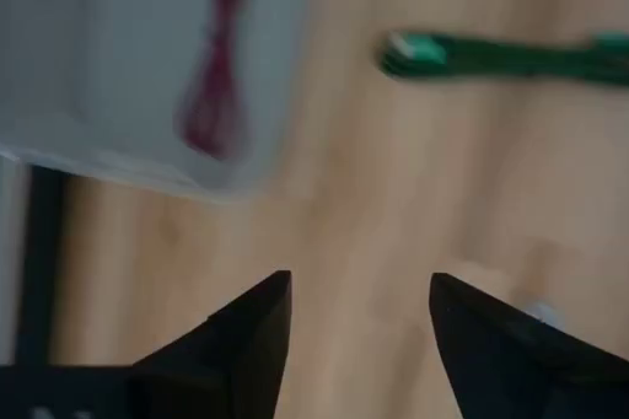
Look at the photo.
From the hand's current position, the white bin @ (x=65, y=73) is to the left.
The white bin sits 9.2 in from the camera.
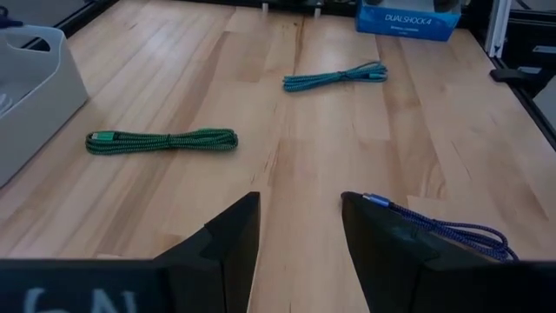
From the hand's current position, the white bin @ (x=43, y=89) is to the left.
The white bin sits 11.9 in from the camera.
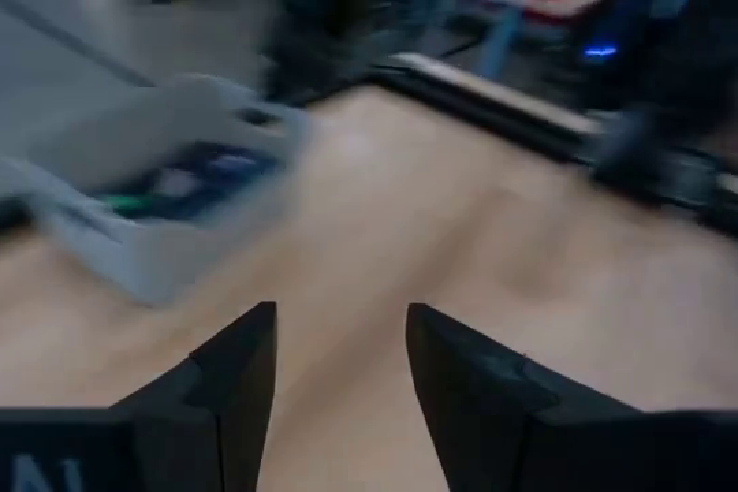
From the hand's current position, the white bin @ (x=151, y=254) is to the left.
The white bin sits 11.5 in from the camera.
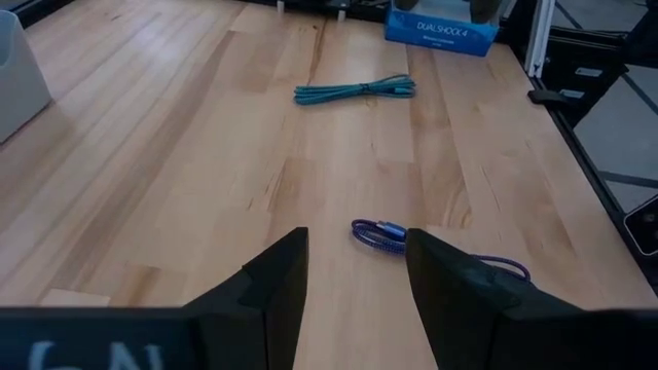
From the hand's current position, the white bin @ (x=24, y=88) is to the left.
The white bin sits 12.7 in from the camera.
